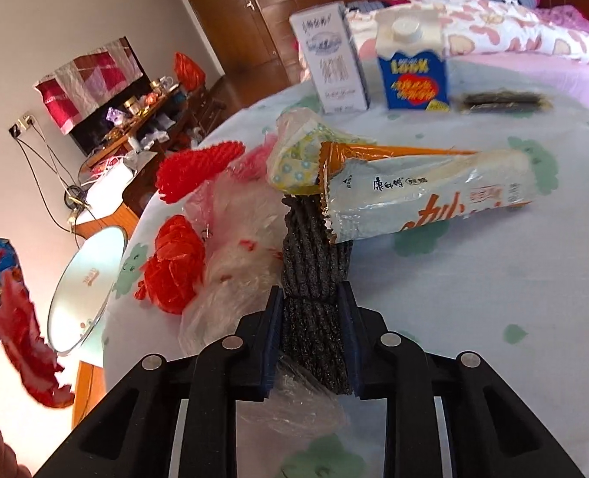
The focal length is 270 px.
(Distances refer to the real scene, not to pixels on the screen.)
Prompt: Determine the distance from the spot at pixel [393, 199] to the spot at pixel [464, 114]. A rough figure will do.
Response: 19 centimetres

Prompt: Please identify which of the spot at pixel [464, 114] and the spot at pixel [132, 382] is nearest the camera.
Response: the spot at pixel [132, 382]

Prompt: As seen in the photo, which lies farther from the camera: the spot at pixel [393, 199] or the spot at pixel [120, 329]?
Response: the spot at pixel [120, 329]

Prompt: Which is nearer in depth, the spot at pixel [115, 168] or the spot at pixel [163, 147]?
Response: the spot at pixel [115, 168]

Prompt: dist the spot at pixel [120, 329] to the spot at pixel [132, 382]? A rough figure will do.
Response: 18 centimetres

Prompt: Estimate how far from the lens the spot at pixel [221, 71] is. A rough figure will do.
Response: 334 centimetres

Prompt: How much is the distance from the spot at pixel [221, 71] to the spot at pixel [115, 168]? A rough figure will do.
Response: 329 centimetres

